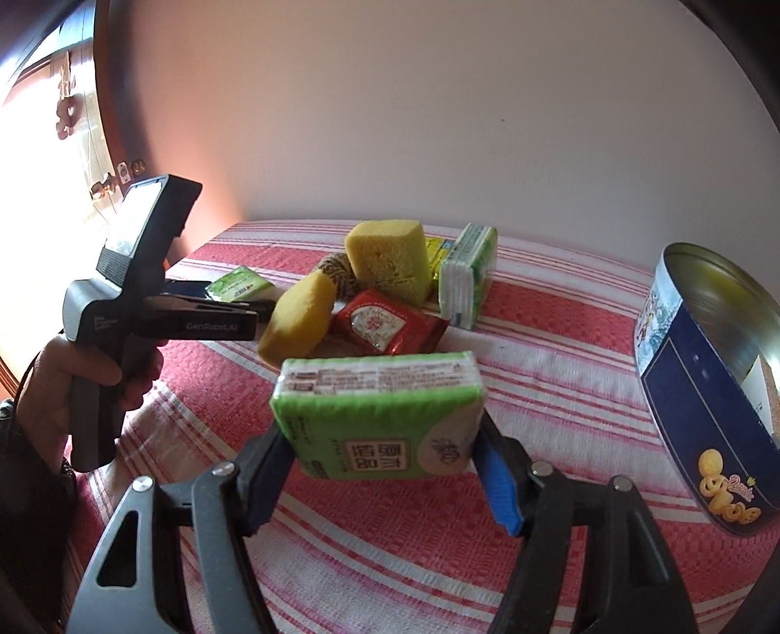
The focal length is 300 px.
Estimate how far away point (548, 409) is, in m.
0.148
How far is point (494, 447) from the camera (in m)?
0.082
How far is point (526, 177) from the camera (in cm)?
26.2
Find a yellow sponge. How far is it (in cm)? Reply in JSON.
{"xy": [388, 254], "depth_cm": 19.9}
